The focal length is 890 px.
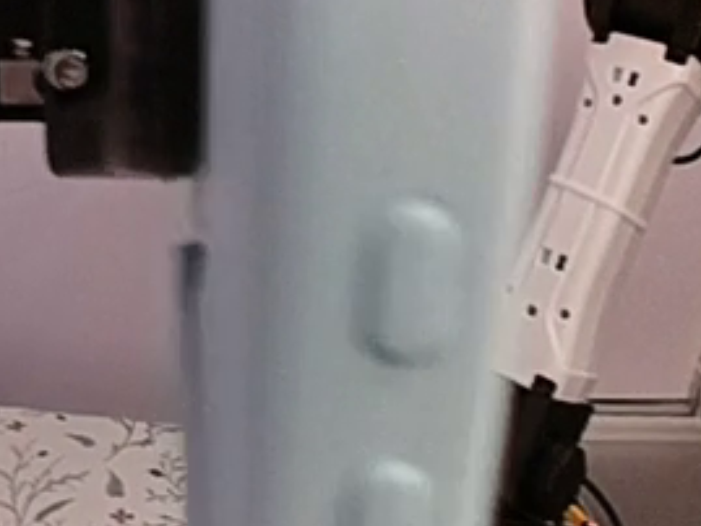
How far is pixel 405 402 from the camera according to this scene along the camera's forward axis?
49mm

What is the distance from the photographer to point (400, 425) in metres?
0.050

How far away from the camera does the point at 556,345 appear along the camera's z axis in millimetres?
444

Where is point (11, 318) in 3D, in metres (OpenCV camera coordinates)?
(-0.272, 0.047, 0.679)

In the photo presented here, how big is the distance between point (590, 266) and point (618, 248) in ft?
0.064

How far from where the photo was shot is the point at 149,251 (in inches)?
26.19

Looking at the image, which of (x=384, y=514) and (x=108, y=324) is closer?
(x=384, y=514)

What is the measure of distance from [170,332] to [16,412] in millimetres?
138

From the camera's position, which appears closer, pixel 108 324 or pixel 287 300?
pixel 287 300

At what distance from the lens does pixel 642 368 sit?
74.0 centimetres

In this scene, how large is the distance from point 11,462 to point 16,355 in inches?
5.14

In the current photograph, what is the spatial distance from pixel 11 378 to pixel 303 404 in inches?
28.05

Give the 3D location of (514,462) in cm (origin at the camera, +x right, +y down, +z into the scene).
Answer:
(8.8, 10.5, 45.8)

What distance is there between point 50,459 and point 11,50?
51.0 centimetres

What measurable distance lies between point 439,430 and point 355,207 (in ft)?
0.046

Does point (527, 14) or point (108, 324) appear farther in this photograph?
point (108, 324)

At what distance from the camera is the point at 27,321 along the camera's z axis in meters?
0.681

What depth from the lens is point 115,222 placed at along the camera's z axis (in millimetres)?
654

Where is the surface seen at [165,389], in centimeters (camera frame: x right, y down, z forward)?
(-15.0, 10.4, 70.9)

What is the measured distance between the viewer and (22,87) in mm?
150

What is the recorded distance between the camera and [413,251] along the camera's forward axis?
4.7 centimetres
